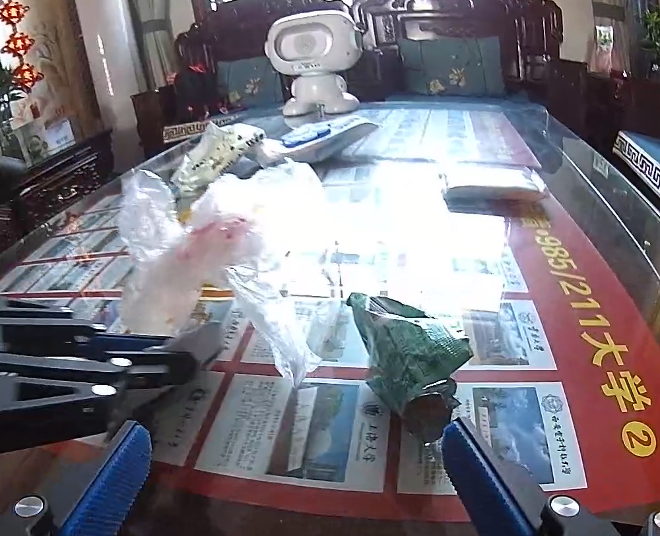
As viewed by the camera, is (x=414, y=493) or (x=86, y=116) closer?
(x=414, y=493)

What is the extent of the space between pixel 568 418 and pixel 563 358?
4.8cm

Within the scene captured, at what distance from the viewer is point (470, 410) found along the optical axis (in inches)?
7.78

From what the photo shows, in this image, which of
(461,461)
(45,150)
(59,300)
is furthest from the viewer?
(45,150)

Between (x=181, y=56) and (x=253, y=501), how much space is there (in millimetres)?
2603

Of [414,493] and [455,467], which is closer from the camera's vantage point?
[455,467]

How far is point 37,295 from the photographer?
0.364m

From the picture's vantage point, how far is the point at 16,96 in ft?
5.353

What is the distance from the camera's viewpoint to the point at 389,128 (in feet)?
2.639

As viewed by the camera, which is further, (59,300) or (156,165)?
(156,165)

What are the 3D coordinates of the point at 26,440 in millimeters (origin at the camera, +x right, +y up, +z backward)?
(-103, -56, -101)

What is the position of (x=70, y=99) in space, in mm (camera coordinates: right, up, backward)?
(-1603, 1141, -2047)

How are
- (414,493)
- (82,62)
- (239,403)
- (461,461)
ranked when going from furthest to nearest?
(82,62) → (239,403) → (414,493) → (461,461)

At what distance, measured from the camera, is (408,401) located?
152mm

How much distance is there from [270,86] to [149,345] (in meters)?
2.078

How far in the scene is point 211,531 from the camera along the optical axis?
14.9 centimetres

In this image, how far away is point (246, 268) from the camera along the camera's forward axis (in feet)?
0.753

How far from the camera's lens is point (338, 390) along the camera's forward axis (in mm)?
221

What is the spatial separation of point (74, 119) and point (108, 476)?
2.679 metres

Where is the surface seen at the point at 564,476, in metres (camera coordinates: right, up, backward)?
(0.116, -0.095, -0.152)

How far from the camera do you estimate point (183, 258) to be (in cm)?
23.8

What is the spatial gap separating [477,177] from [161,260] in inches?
14.23

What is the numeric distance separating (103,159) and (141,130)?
315 mm
